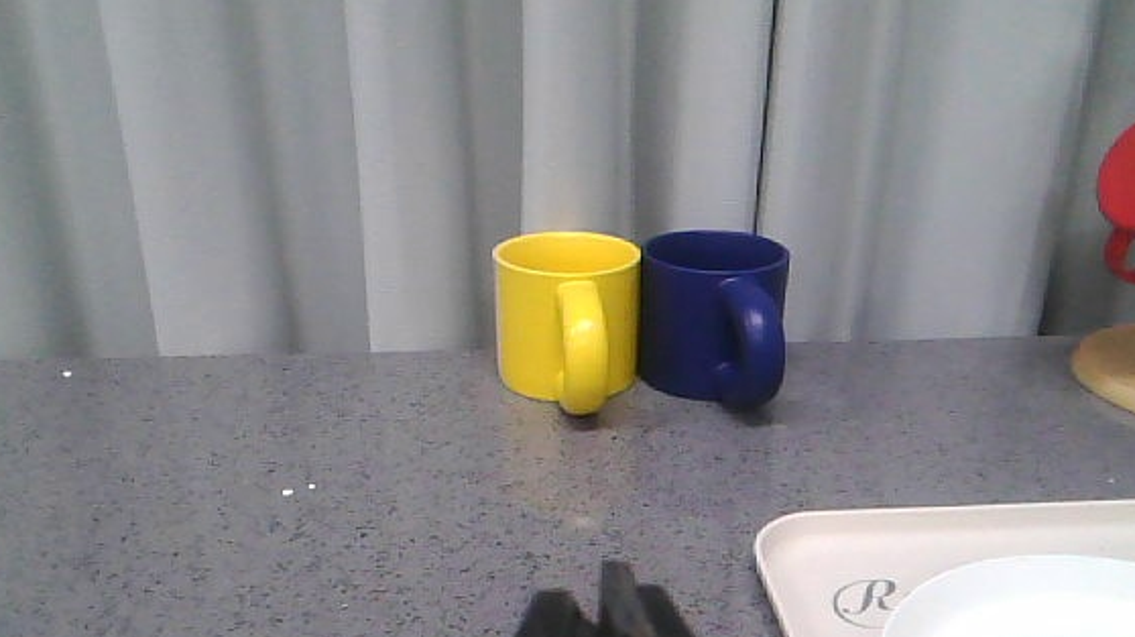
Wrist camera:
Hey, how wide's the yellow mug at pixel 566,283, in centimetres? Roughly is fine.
I'd put it at 8 centimetres.
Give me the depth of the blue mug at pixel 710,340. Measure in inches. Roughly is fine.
It's about 23 inches away.
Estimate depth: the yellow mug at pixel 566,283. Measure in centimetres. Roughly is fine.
I'd estimate 56 centimetres.
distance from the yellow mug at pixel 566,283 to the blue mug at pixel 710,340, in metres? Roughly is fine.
Approximately 0.09 metres.
